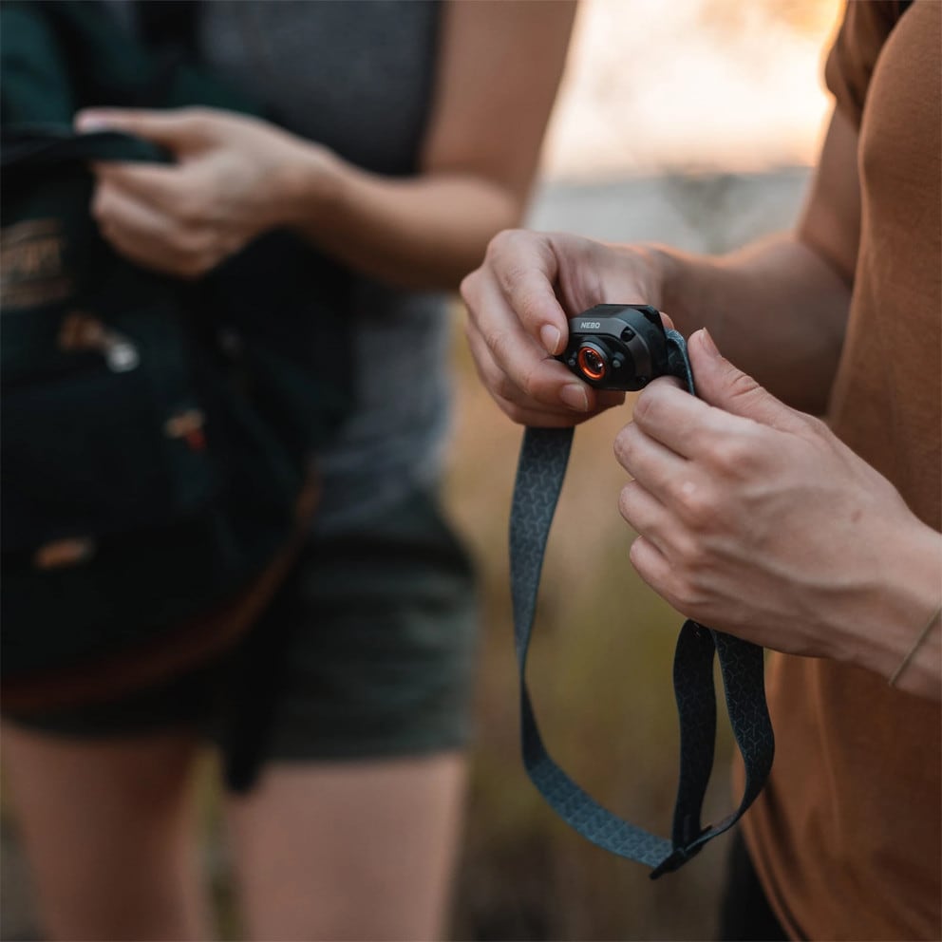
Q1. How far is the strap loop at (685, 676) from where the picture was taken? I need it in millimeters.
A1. 911 mm

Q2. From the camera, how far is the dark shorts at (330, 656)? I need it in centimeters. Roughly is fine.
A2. 130 cm

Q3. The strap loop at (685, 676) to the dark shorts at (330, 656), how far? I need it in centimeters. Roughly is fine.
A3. 45 cm

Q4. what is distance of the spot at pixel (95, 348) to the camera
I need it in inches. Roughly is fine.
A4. 47 in

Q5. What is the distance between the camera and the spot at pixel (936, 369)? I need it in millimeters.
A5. 899 mm

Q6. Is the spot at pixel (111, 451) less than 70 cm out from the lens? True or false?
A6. False

